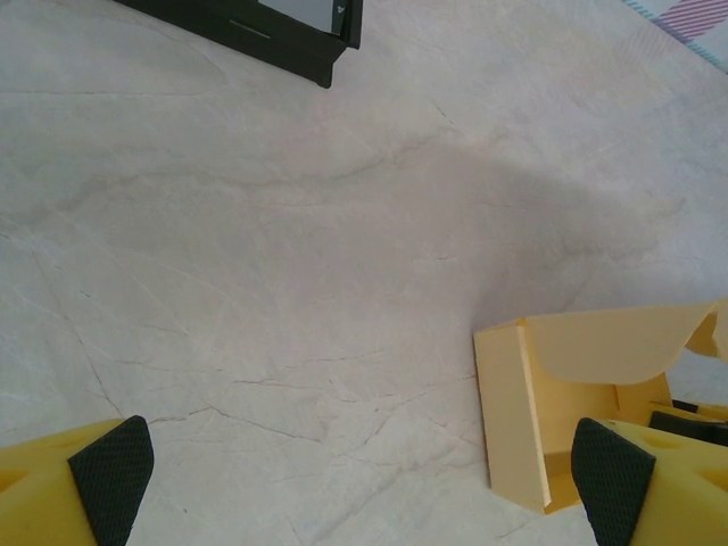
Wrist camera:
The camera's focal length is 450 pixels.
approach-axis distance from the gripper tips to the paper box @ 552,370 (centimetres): 12
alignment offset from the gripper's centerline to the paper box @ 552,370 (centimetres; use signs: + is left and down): -10, 8
